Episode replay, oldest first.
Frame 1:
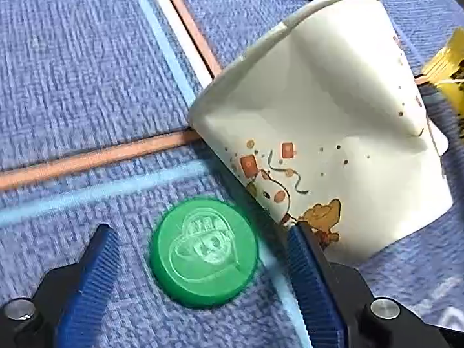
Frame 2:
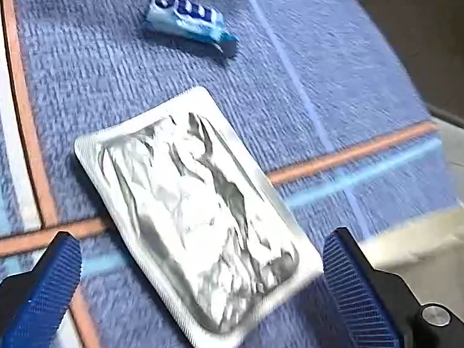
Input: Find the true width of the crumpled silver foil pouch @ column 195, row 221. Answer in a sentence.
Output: The width of the crumpled silver foil pouch @ column 195, row 221 is 9.8 cm.
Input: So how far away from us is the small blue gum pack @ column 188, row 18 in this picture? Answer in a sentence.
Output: The z-distance from the camera to the small blue gum pack @ column 188, row 18 is 18.6 cm.
